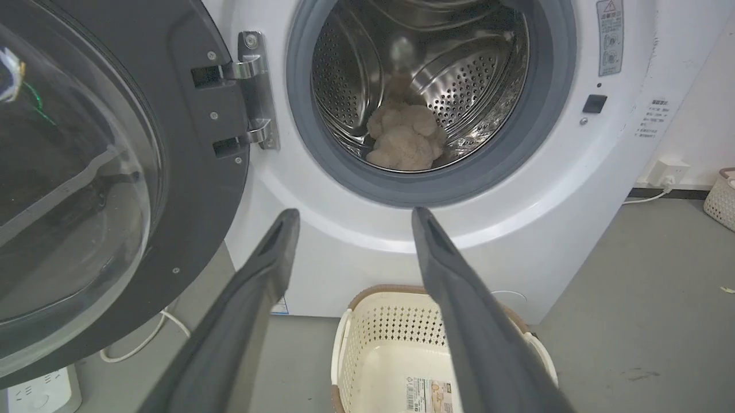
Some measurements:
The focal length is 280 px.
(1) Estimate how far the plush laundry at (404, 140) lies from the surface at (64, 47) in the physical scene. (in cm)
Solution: 51.8 centimetres.
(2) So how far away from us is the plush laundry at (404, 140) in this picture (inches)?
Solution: 23.9 inches.
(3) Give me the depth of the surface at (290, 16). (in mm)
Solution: 298 millimetres.
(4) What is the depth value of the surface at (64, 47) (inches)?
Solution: 7.7 inches.
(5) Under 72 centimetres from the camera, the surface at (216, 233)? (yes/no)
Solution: Yes.
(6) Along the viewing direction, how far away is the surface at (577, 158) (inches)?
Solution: 14.5 inches.
